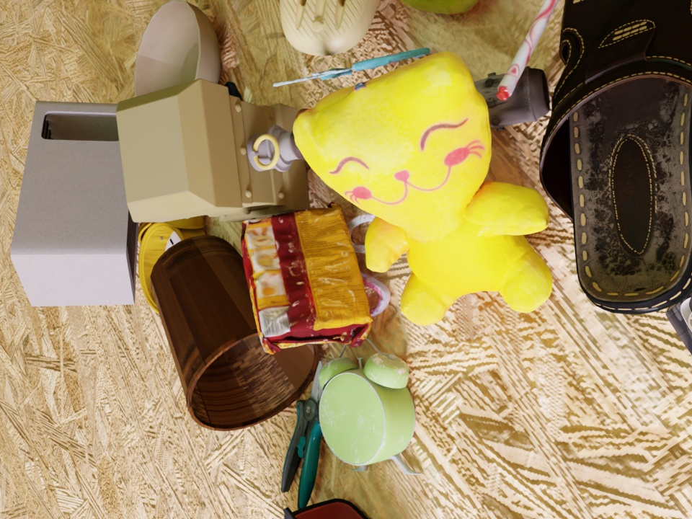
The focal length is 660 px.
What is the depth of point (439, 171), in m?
0.407
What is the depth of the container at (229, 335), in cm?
66.7
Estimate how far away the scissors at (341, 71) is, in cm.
57.5
